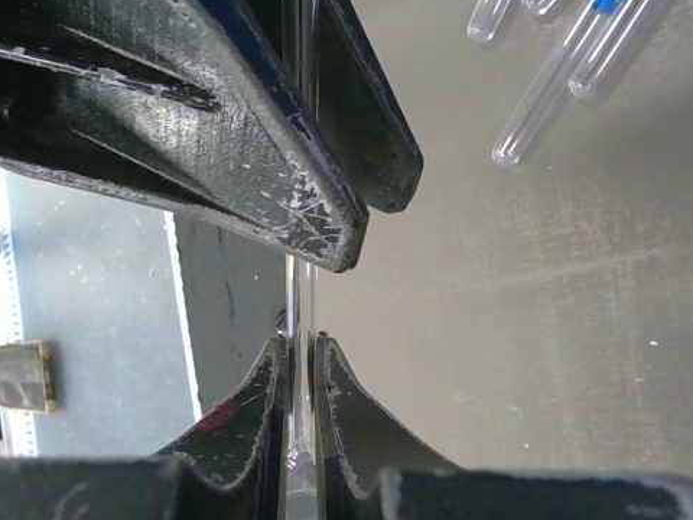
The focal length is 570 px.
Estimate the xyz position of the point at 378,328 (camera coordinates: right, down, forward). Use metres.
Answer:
(0.018, 0.038, 0.312)

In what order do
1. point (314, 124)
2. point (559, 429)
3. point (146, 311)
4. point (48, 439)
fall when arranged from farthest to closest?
point (48, 439)
point (146, 311)
point (559, 429)
point (314, 124)

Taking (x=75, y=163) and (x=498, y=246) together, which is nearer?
(x=75, y=163)

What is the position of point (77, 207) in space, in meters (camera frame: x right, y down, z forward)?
(-0.263, -0.051, 0.540)

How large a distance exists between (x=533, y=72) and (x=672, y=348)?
127mm

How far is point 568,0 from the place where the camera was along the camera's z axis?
0.787 ft

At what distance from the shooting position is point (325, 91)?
118 mm

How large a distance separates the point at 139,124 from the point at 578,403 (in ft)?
0.701

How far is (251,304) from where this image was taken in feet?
1.234

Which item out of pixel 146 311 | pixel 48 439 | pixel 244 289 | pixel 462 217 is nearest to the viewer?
pixel 462 217

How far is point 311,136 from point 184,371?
0.370 meters

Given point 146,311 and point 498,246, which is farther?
point 146,311

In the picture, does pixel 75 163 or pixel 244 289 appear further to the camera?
pixel 244 289

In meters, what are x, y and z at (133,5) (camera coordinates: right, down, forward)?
(-0.035, -0.042, 0.092)

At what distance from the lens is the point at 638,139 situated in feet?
0.740

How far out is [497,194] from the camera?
26.4 cm

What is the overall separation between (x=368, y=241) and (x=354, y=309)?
0.131 ft

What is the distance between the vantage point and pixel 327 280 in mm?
336

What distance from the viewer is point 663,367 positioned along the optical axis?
22.2cm

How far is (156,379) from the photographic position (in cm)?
45.5

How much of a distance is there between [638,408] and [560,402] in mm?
31

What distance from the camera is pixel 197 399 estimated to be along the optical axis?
0.418 m

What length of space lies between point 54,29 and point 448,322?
0.729 feet
